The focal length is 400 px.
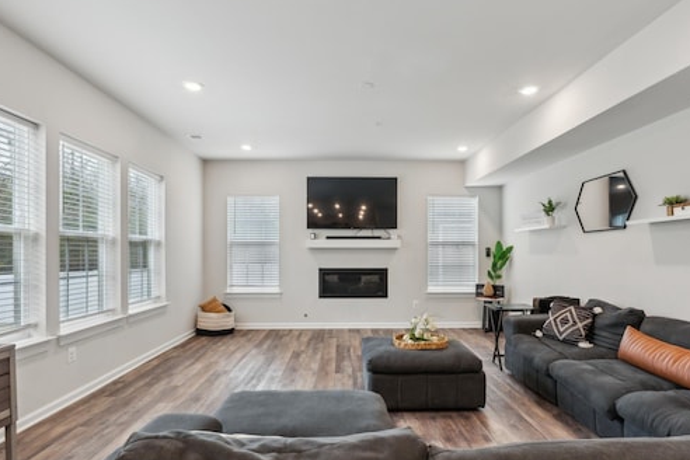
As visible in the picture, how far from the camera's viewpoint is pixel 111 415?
3177mm

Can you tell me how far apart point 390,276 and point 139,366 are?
377 centimetres

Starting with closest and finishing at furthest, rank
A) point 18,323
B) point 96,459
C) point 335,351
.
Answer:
point 96,459
point 18,323
point 335,351

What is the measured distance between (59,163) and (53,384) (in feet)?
5.85

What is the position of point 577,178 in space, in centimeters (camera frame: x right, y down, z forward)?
(262, -57, 446)

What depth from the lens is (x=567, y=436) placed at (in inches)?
104

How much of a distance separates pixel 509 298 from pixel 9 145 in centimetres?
622

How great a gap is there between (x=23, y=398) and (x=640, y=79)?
4.87 metres

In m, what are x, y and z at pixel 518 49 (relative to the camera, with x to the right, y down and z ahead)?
(1.29, -1.33, 3.00)

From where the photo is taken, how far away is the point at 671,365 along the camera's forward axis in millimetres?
2512

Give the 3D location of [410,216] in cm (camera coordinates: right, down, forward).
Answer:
(109, -21, 665)

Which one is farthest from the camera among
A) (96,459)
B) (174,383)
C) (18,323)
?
(174,383)

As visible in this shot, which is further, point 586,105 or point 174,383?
point 174,383

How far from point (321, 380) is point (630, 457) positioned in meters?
3.39

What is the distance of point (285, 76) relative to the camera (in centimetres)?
354

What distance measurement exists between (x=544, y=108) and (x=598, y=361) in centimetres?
242

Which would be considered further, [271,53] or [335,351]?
[335,351]

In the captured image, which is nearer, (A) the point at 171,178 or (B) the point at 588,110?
(B) the point at 588,110

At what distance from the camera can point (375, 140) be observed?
5484 millimetres

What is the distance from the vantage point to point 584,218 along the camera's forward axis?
14.0 feet

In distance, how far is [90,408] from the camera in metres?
3.31

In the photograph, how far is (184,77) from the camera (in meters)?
3.61

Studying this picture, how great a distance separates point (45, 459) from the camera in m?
2.51
